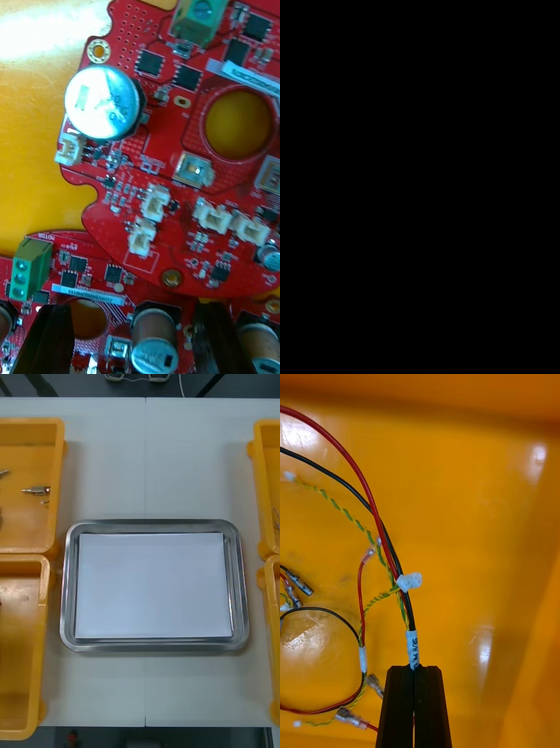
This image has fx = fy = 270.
| farther from lens, the point at (256, 207) or the red circuit board @ (80, 266) | The red circuit board @ (80, 266). |
| farther from viewpoint the point at (33, 27) vs the point at (72, 283) | The point at (72, 283). |
| sensor-to-point at (19, 51) distance | 7.6 cm. |
| the point at (181, 81) distance from lens | 7.1 cm. |
| distance the red circuit board @ (80, 266) to the point at (182, 142) | 5.9 cm. |
